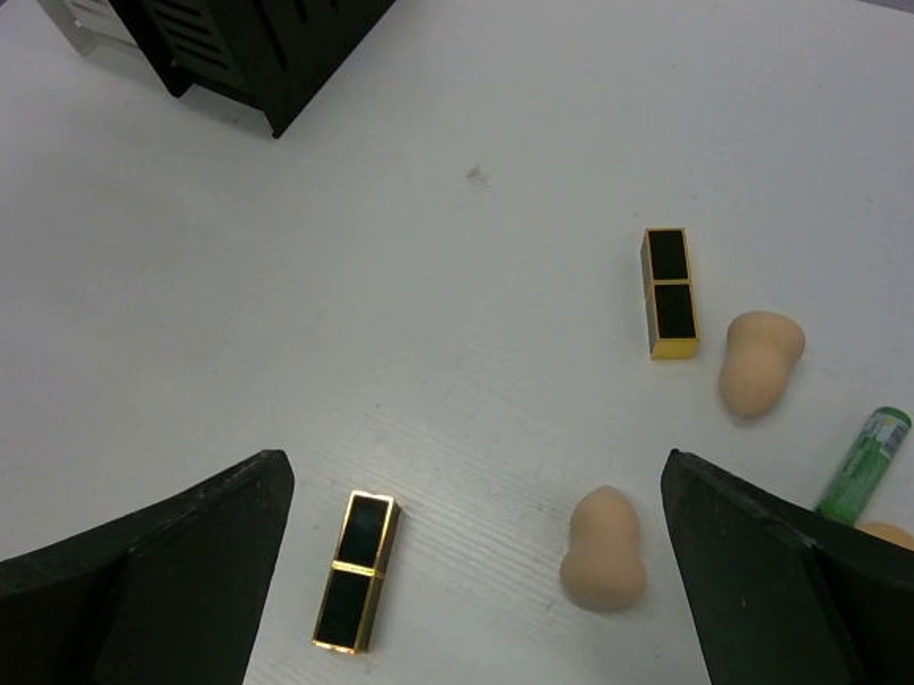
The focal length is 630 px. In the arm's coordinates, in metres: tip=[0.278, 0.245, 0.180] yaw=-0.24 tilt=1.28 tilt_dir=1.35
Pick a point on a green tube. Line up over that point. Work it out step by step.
Green tube: at (886, 427)
Spot straight below the gripper: (509, 565)
Offset right in the picture ≈ 0.189 m
Offset up in the picture ≈ 0.061 m
Picture right, in the arm's axes = (cos(yaw), sin(yaw)) = (cos(-0.24), sin(-0.24)) = (0.971, -0.238)
Picture up, in the arm's axes = (-sin(yaw), cos(yaw)) = (0.238, 0.971)
Move = offset right * picture right + offset up * picture up = 0.189 * (0.971, -0.238) + 0.061 * (0.238, 0.971) = (0.198, 0.014) m
New position = tip + move = (0.278, 0.245) + (0.198, 0.014) = (0.476, 0.259) m
Distance to move = sqrt(0.198^2 + 0.014^2) = 0.198 m
Already lined up (within 0.02 m)? 0.198 >= 0.02, so no
